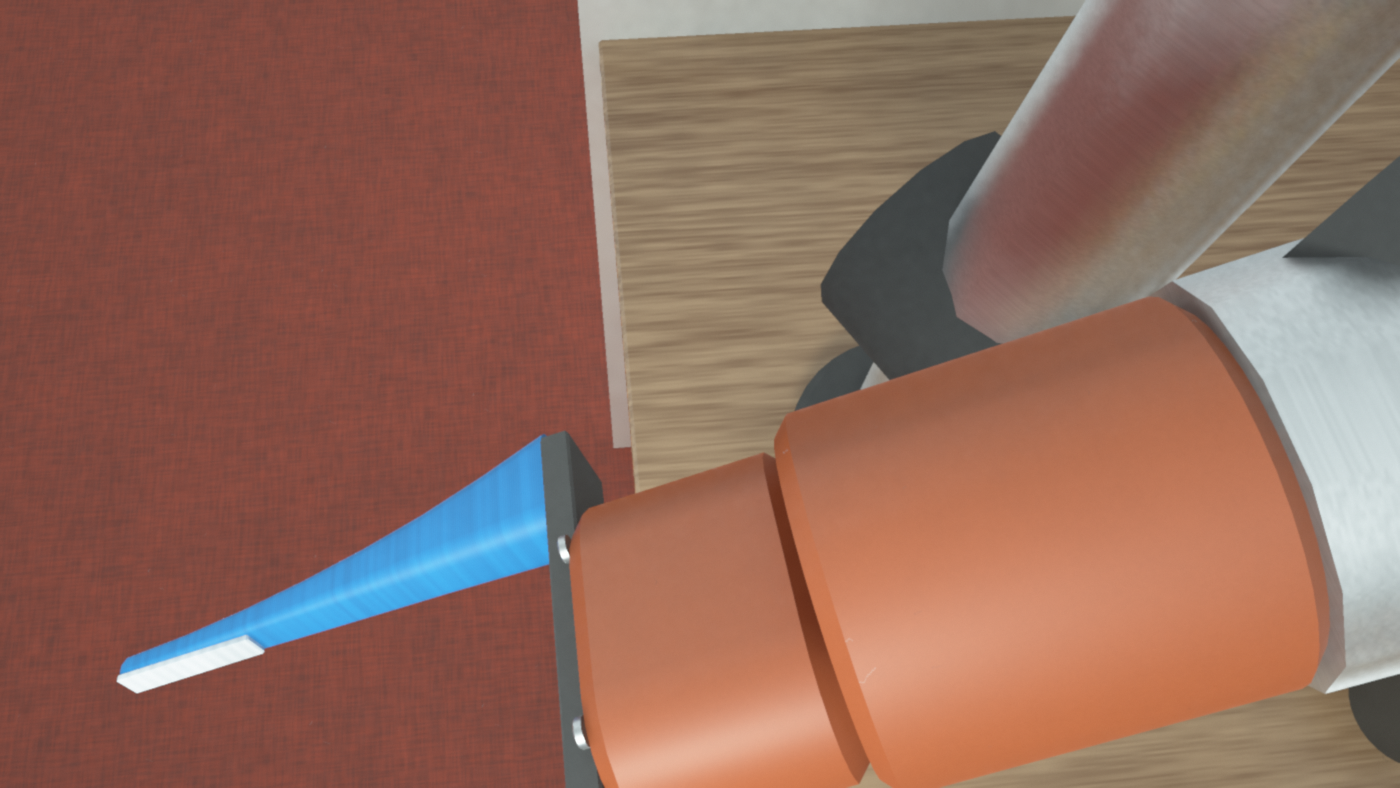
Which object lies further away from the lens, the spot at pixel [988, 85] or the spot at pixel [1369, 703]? the spot at pixel [988, 85]
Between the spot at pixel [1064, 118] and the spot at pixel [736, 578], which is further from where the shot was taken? the spot at pixel [1064, 118]
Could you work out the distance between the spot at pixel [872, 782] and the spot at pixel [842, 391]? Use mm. around 181 millimeters
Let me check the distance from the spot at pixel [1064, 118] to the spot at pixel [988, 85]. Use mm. around 387 millimeters
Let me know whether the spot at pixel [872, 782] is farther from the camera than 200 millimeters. yes
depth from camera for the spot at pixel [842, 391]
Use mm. around 538 millimeters
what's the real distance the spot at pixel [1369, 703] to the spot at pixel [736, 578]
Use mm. around 470 millimeters
